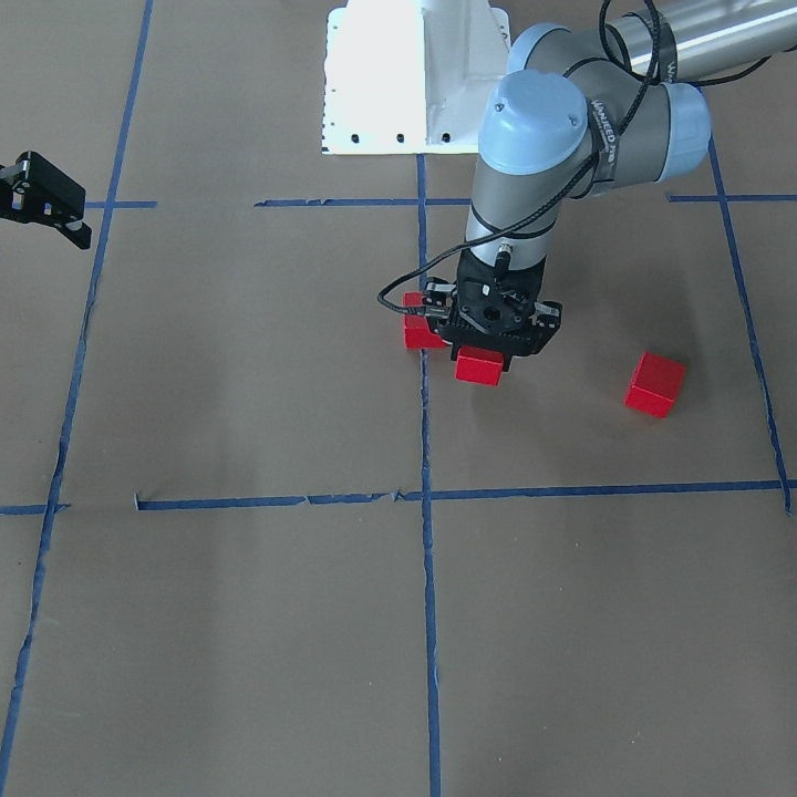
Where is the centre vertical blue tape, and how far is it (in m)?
(432, 639), 0.776 m
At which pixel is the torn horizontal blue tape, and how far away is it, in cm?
(221, 503), 82.0 cm
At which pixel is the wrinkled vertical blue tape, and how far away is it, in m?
(730, 238), 0.997 m
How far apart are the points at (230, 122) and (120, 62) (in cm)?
19.8
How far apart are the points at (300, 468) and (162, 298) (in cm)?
28.3
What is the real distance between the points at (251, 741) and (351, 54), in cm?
84.5
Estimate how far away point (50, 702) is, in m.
0.735
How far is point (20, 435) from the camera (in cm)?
84.4
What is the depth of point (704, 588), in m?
0.807
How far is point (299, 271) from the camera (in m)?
0.944
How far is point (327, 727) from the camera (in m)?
0.734
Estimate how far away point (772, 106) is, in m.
1.090
